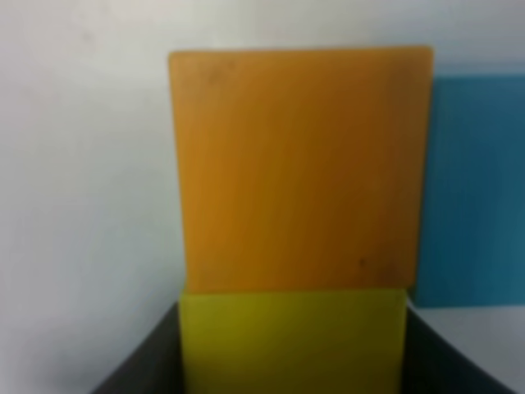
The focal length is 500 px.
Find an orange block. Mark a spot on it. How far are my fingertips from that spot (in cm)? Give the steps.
Where the fingertips would meet: at (274, 322), depth ≈ 12.0 cm
Orange block: at (299, 164), depth ≈ 9.7 cm
Forward = object depth − fingertip depth = 9.7 − 12.0 = -2.3 cm
Right of the fingertips ≈ 0.4 cm
Down from the fingertips ≈ -3.6 cm
Straight-line distance = √(forward² + right² + down²) = √((-2.3)² + 0.4² + (-3.6)²) = 4.3 cm
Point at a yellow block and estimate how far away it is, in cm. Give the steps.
Position in the image: (294, 341)
Edges: (181, 341), (404, 341)
Span in the image = 404 − 181 = 223 px
True span ≈ 4.9 cm
Depth = focal length × true span ÷ span in the image = 500 × 4.9 ÷ 223 = 11.0 cm
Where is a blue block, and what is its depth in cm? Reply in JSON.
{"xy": [472, 189], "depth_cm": 10.3}
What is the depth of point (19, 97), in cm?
12.1
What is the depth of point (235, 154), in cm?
9.6
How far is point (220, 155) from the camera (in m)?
0.096
